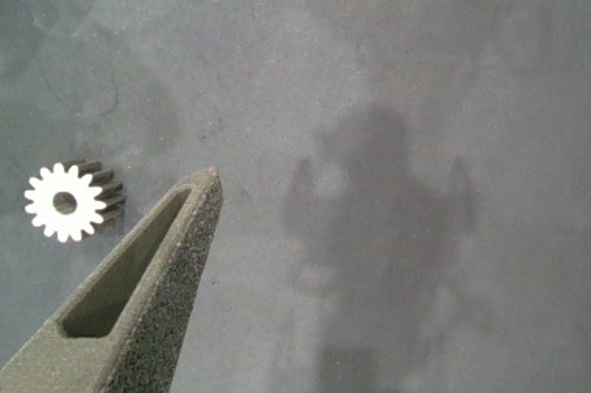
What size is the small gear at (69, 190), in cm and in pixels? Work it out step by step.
Actual span ~ 4.8 cm
Endpoints: (55, 164), (93, 233)
Span in the image = sqrt((93 - 55)**2 + (233 - 164)**2) = 79 px
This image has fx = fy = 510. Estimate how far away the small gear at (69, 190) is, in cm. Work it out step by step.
Distance = focal length * actual span / span in the image = 510 * 4.8 / 79 = 31.0 cm
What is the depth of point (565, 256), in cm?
36.6
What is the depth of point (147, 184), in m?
0.349
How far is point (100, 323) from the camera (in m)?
0.085
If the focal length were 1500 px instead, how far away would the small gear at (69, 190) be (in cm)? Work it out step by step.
Distance = focal length * actual span / span in the image = 1500 * 4.8 / 79 = 91.1 cm
